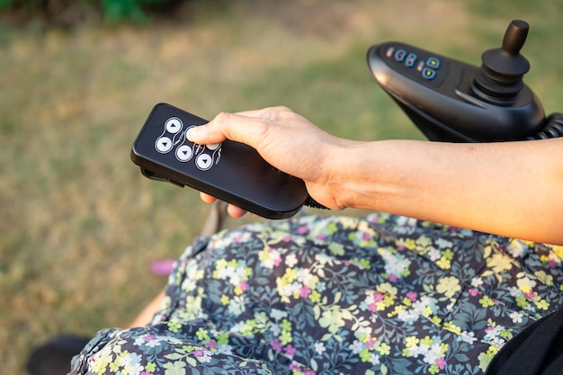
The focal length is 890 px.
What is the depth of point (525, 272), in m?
0.62
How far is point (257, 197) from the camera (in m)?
0.61
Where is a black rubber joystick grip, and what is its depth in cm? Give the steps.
Location: (504, 66)
Opposite edges: (489, 101), (522, 21)
Apparent size = √((522 − 489)² + (101 − 21)²) = 87 px
True size ≈ 6.3 cm
Depth = focal length × true size ÷ apparent size = 890 × 6.3 ÷ 87 = 64.4 cm
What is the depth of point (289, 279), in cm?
63.5
